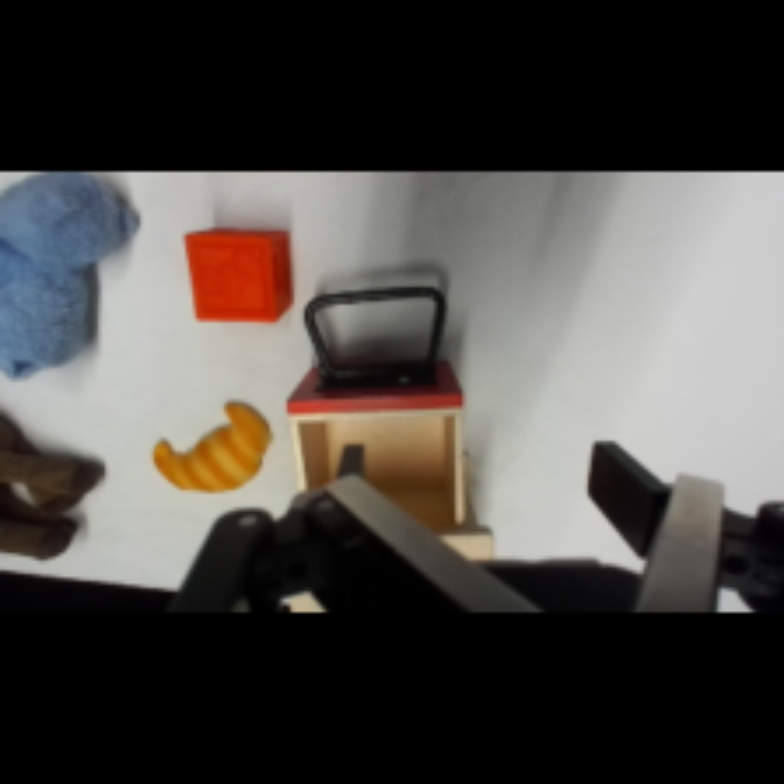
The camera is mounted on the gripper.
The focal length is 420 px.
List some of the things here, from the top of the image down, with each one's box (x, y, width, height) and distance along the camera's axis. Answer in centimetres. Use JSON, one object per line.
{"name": "blue plush toy", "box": [0, 172, 140, 206], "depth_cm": 26.5}
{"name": "red block", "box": [186, 231, 108, 91], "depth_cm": 28.1}
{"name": "wooden drawer box", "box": [287, 364, 207, 196], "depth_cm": 38.4}
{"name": "orange toy croissant", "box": [154, 402, 119, 92], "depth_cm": 37.0}
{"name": "brown plush toy", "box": [0, 416, 105, 144], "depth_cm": 40.0}

